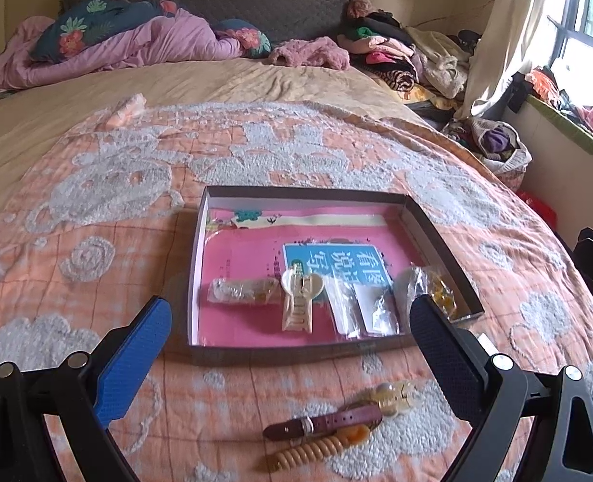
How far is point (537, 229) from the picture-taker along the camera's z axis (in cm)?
47.1

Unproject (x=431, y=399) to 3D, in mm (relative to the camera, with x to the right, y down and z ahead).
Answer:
(134, 161, 244)

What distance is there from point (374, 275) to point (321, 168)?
0.255 meters

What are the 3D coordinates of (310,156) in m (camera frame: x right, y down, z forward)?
(0.028, -0.164, 0.557)

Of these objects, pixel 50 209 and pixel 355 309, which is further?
pixel 50 209

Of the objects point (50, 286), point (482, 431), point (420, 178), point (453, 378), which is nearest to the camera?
point (482, 431)

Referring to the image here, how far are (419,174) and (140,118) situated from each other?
655mm

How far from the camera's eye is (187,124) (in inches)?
23.13

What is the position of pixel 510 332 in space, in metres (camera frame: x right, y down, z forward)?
(0.275, 0.124, 0.298)

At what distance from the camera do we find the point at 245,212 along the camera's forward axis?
1.305 ft

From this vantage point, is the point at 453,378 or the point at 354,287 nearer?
the point at 453,378

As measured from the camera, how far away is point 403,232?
1.382ft

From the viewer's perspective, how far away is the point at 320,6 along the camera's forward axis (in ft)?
5.004

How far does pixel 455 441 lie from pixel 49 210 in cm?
58.7

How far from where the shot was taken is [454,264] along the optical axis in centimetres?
33.5

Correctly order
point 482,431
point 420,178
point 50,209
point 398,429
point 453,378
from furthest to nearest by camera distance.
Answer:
1. point 420,178
2. point 50,209
3. point 398,429
4. point 453,378
5. point 482,431

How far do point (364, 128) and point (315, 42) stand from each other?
0.984 m

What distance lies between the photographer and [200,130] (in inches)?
22.68

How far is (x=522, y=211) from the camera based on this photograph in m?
0.522

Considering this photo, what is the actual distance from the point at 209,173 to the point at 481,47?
1.899 metres

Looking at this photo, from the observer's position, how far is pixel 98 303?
0.255 metres

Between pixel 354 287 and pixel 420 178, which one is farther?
pixel 420 178

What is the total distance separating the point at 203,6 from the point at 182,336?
6.491 ft
